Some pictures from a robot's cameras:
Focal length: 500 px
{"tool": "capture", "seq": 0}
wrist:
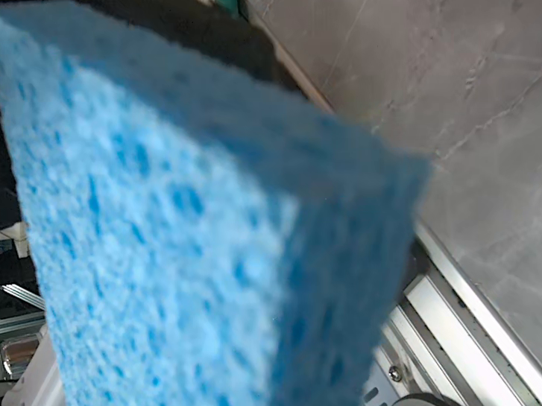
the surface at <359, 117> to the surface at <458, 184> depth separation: 5.3 centimetres
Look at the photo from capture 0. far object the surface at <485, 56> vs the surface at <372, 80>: the surface at <372, 80>
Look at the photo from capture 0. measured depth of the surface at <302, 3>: 37.4 centimetres
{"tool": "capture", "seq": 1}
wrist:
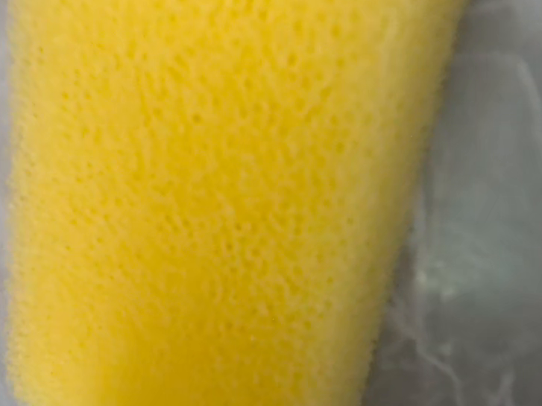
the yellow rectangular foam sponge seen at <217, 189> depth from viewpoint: 7.2 centimetres
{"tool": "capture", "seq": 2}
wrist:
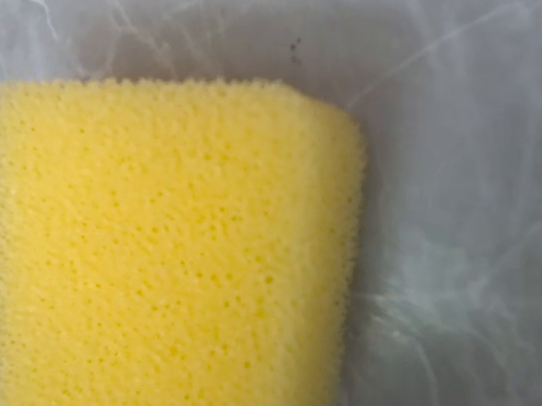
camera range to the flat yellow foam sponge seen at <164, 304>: 8.5 centimetres
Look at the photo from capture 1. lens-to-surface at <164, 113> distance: 7.4 centimetres
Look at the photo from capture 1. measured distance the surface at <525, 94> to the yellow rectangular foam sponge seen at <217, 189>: 4.5 centimetres
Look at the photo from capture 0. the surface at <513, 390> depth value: 27.2 centimetres
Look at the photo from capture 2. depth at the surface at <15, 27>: 12.9 centimetres
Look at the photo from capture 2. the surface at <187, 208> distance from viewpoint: 8.4 centimetres
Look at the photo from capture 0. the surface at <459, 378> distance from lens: 29.7 centimetres
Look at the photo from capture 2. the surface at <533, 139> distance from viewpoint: 8.2 centimetres
